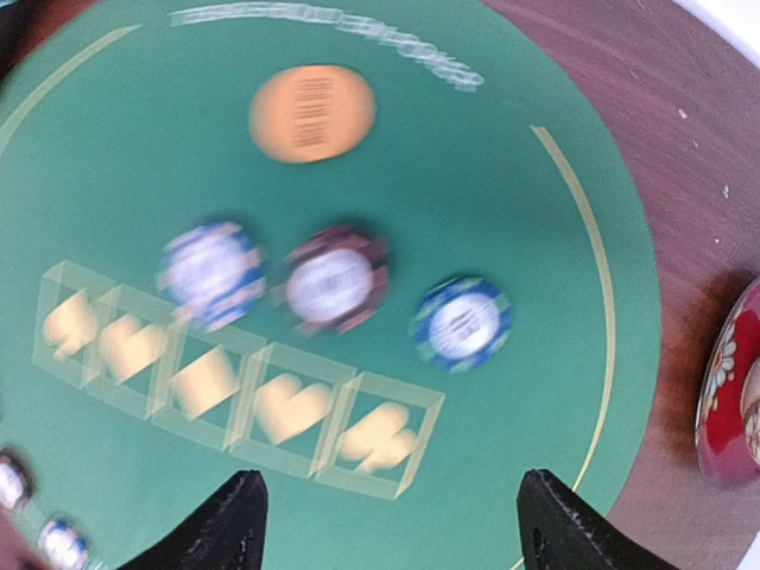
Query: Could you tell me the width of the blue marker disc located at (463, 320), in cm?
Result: 4.6
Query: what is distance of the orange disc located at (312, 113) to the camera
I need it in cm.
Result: 18.3
